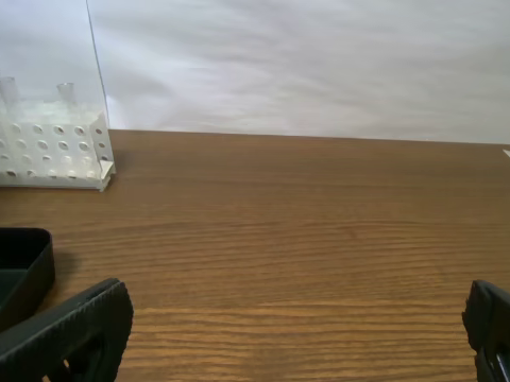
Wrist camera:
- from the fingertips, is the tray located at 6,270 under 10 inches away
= No
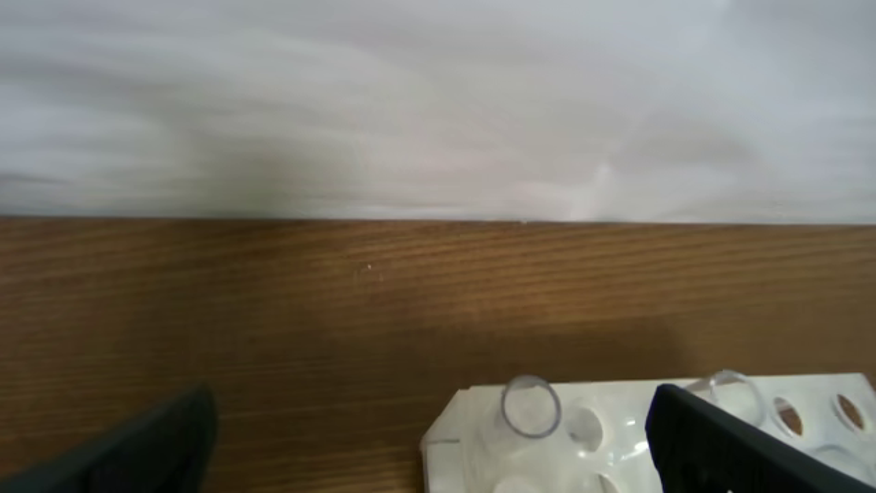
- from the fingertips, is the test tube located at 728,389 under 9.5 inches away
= Yes
